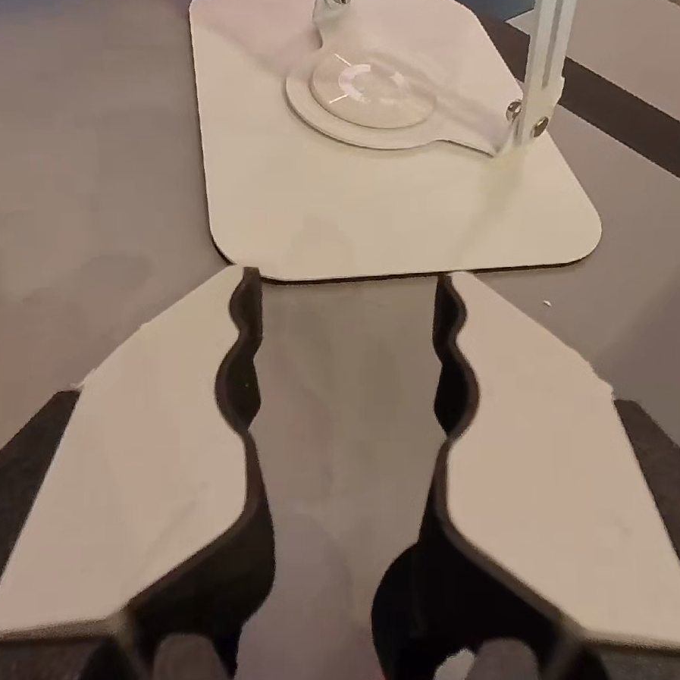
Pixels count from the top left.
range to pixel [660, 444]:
0.084 m
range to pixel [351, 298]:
0.230 m
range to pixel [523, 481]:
0.078 m
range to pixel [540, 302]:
0.240 m
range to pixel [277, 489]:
0.183 m
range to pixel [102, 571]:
0.067 m
